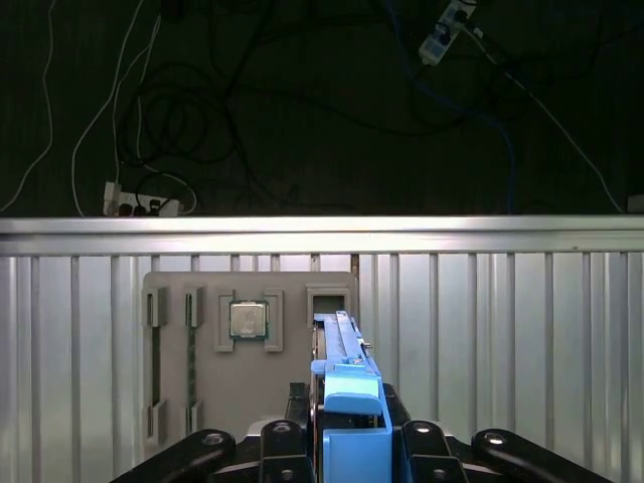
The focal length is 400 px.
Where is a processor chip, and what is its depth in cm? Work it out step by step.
Location: (249, 316)
Endpoints: (230, 319), (267, 319)
Size in the image = 267 - 230 = 37 px
Physical size ≈ 3.4 cm
Distance from the camera = focal length * physical size / size in the image = 400 * 3.4 / 37 = 36.8 cm
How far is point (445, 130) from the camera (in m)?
1.247
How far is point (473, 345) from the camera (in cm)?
40.4
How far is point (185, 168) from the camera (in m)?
1.231
